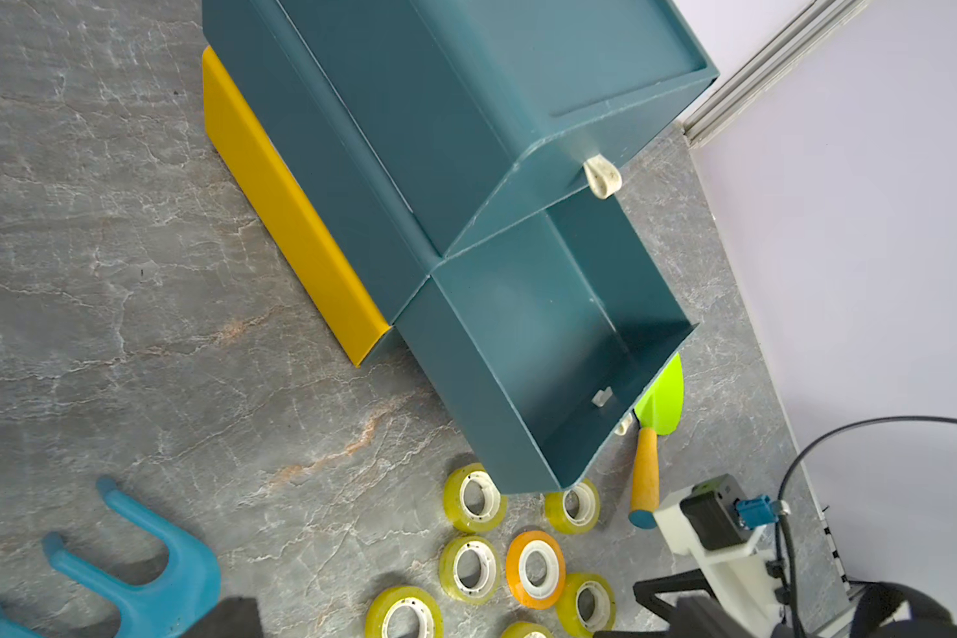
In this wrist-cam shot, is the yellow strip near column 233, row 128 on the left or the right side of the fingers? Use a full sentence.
Measured against the claw, the yellow strip near column 233, row 128 lies left.
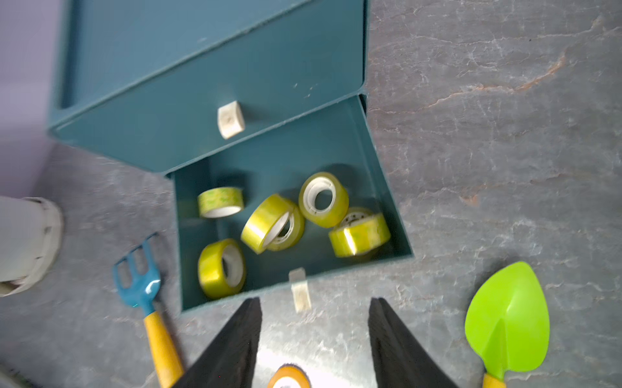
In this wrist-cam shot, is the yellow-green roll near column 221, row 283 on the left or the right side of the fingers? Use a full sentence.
Measured against the claw, the yellow-green roll near column 221, row 283 lies left.
